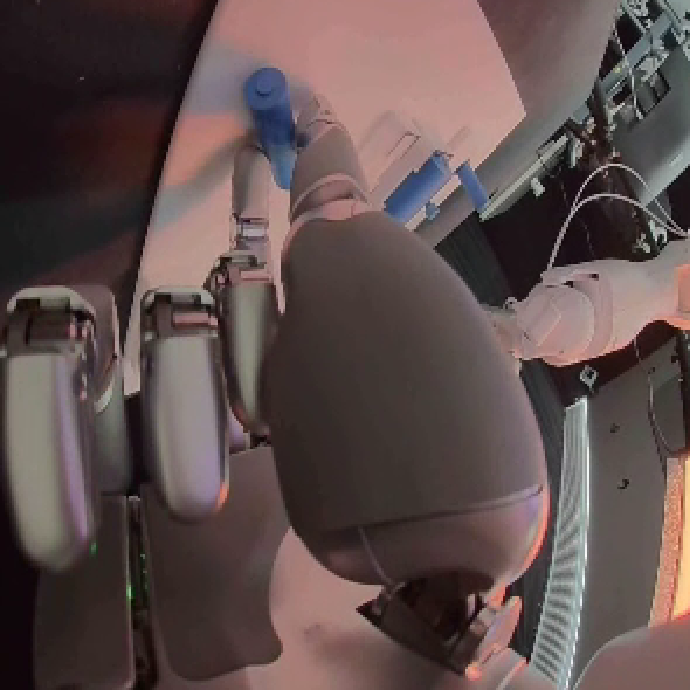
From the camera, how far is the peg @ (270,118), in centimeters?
~8.8 cm.

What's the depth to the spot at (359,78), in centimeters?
~11.0 cm.

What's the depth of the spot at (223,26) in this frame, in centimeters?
~6.1 cm.

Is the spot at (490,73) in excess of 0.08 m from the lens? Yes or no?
Yes.

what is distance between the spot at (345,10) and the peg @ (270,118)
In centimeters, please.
~3.9 cm.

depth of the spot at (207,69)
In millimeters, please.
~69 mm.

